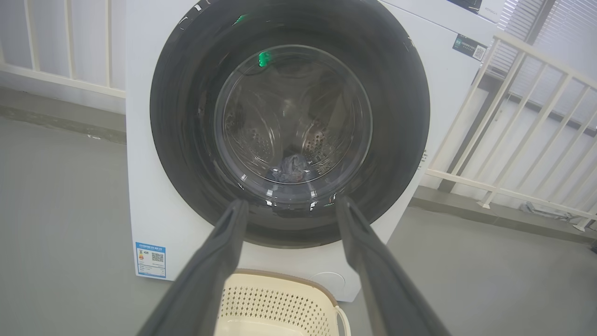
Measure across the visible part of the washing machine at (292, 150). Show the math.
True size ~ 57.7 cm
Edge pixels: (128, 150), (434, 150)
Apparent size = 434 - 128 = 306 px
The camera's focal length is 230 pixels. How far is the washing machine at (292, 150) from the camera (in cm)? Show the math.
Depth = focal length * true size / apparent size = 230 * 57.7 / 306 = 43.4 cm
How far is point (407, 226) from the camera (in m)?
1.098
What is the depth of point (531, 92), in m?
1.149
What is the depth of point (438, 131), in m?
0.431
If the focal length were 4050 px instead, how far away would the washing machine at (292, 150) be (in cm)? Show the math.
Depth = focal length * true size / apparent size = 4050 * 57.7 / 306 = 763.7 cm
